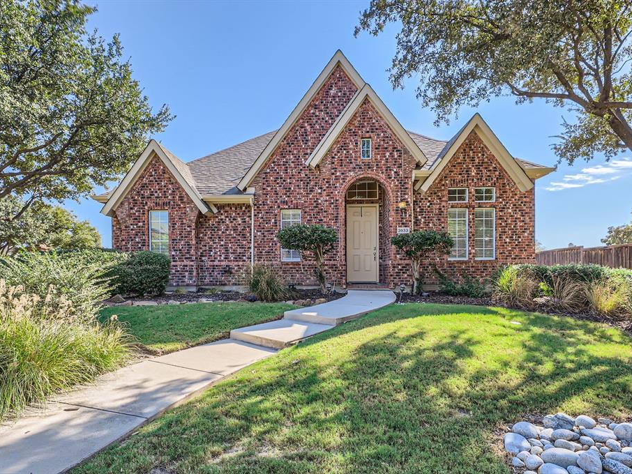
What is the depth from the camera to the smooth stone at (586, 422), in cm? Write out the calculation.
Edge pixels: (574, 420), (596, 424)
Physical size across the line of sight ≈ 20.8 cm
Size in the image = sqrt((596 - 574)^2 + (424 - 420)^2) = 22 px
Focal length ≈ 340 px
Distance from the camera = focal length * physical size / size in the image = 340 * 20.8 / 22 = 321.5 cm
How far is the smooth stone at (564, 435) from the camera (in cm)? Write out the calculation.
Edge pixels: (552, 433), (579, 436)
Physical size across the line of sight ≈ 23.4 cm
Size in the image = sqrt((579 - 552)^2 + (436 - 433)^2) = 27 px
Distance from the camera = focal length * physical size / size in the image = 340 * 23.4 / 27 = 294.7 cm
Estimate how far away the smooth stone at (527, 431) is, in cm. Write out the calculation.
Edge pixels: (513, 424), (538, 434)
Physical size across the line of sight ≈ 23.8 cm
Size in the image = sqrt((538 - 513)^2 + (434 - 424)^2) = 27 px
Distance from the camera = focal length * physical size / size in the image = 340 * 23.8 / 27 = 299.7 cm
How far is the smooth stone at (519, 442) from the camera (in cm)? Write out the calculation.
Edge pixels: (503, 443), (530, 443)
Physical size across the line of sight ≈ 21.9 cm
Size in the image = 530 - 503 = 27 px
Distance from the camera = focal length * physical size / size in the image = 340 * 21.9 / 27 = 275.8 cm
